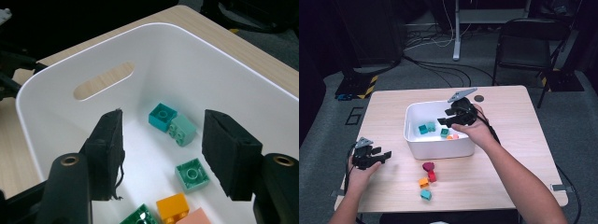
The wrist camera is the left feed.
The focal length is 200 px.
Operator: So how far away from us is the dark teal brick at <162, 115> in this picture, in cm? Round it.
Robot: Approximately 31 centimeters.
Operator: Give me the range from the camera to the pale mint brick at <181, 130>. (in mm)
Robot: The depth is 277 millimeters.
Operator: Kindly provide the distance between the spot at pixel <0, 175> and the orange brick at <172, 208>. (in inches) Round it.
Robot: Around 10 inches, point to point.
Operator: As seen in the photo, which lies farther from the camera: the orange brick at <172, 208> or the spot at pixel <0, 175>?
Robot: The spot at pixel <0, 175>.
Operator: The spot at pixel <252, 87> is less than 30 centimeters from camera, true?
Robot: Yes.
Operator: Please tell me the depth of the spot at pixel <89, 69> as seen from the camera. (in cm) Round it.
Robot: The camera is 22 centimeters from the spot at pixel <89, 69>.
